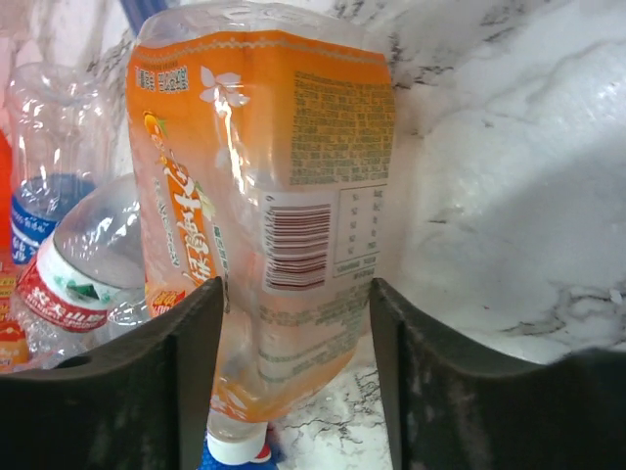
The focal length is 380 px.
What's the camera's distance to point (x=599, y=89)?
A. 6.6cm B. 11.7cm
B.
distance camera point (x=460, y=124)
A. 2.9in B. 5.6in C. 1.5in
B.
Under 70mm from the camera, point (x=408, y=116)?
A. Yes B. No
B.
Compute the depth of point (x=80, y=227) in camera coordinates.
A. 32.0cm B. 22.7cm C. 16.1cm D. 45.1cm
B.
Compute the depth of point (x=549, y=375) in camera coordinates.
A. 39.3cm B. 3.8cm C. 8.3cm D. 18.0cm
B.
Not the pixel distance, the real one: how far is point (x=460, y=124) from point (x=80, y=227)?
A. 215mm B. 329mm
A.
